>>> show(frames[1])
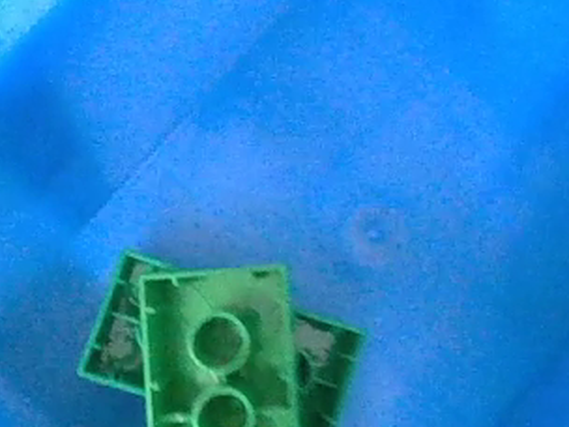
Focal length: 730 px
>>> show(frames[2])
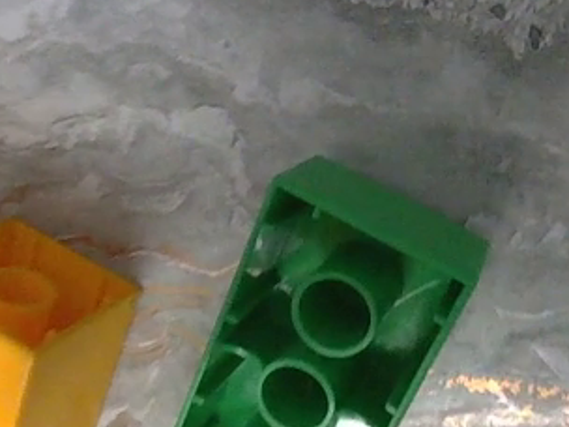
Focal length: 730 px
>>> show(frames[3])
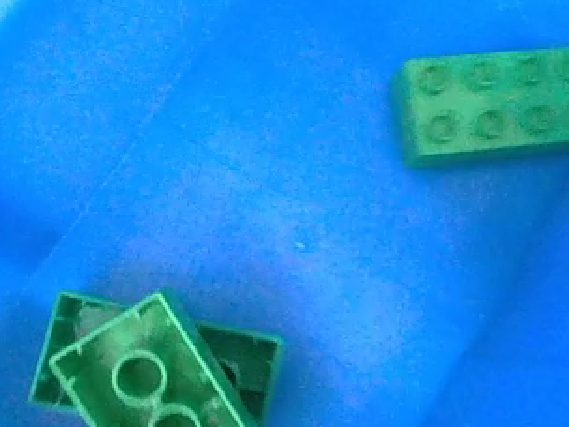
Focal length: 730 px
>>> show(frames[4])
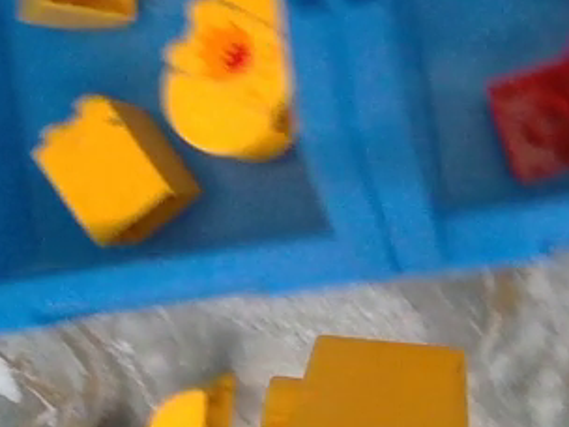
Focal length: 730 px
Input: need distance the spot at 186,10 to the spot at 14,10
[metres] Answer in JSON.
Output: {"estimate_m": 0.070}
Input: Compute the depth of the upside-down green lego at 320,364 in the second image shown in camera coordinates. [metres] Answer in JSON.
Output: {"estimate_m": 0.110}
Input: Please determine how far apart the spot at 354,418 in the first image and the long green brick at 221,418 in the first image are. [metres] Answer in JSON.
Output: {"estimate_m": 0.059}
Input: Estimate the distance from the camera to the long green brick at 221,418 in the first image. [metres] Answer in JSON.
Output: {"estimate_m": 0.157}
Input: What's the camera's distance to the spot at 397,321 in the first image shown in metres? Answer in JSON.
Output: {"estimate_m": 0.209}
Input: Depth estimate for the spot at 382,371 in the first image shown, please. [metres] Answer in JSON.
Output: {"estimate_m": 0.206}
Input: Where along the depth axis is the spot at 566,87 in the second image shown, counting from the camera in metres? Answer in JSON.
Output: {"estimate_m": 0.107}
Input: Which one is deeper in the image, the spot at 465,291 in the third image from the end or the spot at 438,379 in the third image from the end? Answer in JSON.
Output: {"estimate": "spot at 438,379 in the third image from the end"}
